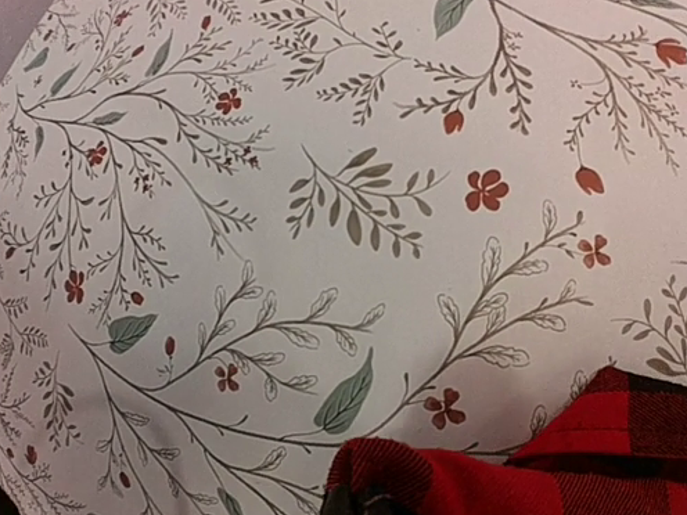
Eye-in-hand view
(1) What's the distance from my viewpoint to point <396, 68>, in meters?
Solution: Maybe 0.189 meters.
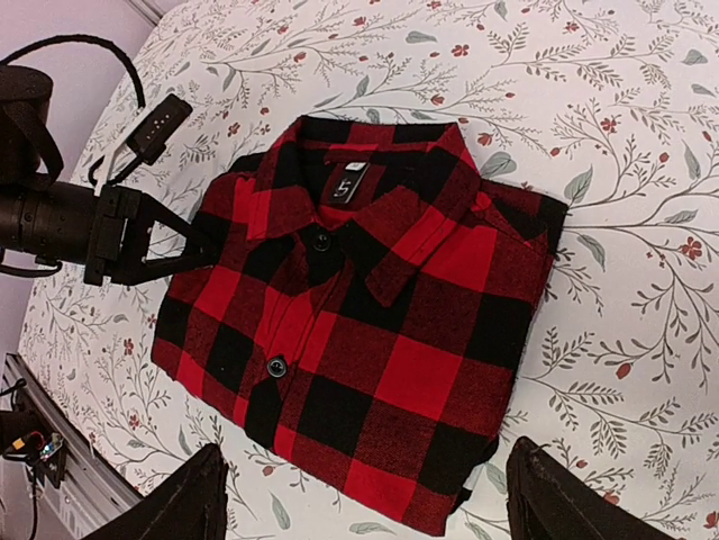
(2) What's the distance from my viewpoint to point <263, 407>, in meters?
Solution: Maybe 0.228 meters.
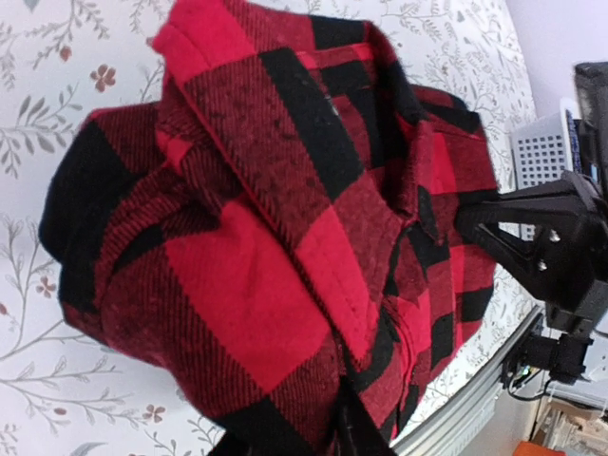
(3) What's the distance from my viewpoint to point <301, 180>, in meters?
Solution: Maybe 0.081 meters.
